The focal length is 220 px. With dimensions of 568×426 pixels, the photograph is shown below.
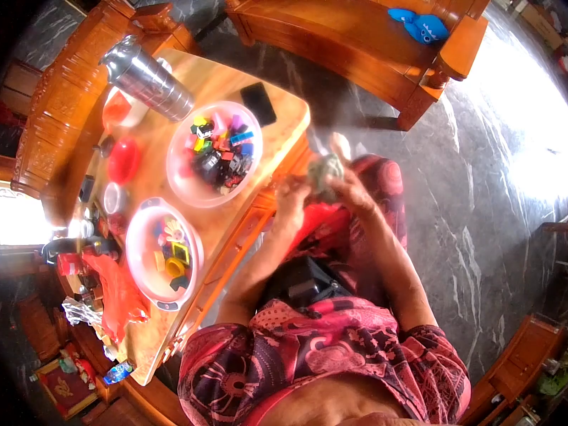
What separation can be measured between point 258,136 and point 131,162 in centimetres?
56.0

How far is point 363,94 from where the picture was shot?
1110 millimetres

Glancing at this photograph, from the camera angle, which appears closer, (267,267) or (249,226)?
(267,267)

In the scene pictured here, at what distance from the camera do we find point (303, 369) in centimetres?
19.5

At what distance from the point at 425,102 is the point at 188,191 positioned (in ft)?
3.387

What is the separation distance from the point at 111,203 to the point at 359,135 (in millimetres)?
1227

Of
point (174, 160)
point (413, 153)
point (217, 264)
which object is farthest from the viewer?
point (413, 153)

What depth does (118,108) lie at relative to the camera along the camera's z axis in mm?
670

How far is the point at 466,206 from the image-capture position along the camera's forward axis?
960 mm

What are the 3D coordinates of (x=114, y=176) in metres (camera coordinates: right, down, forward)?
(-0.706, -0.147, 0.696)

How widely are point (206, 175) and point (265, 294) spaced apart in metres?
0.349

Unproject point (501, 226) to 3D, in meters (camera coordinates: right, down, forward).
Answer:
(1.470, 0.091, 0.927)

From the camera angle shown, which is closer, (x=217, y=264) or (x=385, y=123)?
(x=217, y=264)

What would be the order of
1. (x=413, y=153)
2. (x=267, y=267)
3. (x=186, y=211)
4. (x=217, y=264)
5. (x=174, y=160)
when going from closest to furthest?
1. (x=267, y=267)
2. (x=174, y=160)
3. (x=186, y=211)
4. (x=217, y=264)
5. (x=413, y=153)

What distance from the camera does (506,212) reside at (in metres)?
0.922

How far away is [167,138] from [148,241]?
35.4 cm

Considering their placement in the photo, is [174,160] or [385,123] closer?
[174,160]

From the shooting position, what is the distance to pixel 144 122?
2.279ft

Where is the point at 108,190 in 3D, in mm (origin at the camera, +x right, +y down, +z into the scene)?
(-660, -84, 619)

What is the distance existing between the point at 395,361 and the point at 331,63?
1259 millimetres

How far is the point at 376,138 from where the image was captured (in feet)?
3.533

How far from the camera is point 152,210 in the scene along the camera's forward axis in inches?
21.17

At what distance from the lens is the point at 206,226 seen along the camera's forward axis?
619 millimetres
